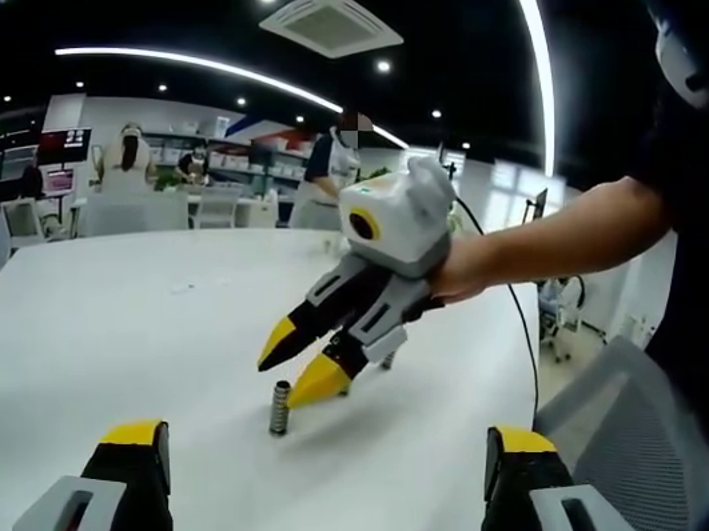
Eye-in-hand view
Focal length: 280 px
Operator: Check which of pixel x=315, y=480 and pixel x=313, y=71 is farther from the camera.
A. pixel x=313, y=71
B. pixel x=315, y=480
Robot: A.
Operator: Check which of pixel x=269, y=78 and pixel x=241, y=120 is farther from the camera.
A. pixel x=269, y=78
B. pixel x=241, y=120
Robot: B.
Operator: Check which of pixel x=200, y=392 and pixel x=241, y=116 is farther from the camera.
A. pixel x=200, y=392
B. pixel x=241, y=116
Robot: B.
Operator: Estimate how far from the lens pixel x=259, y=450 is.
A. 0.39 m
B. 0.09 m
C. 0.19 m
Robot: C.
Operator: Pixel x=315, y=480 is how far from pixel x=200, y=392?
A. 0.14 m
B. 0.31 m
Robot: A.
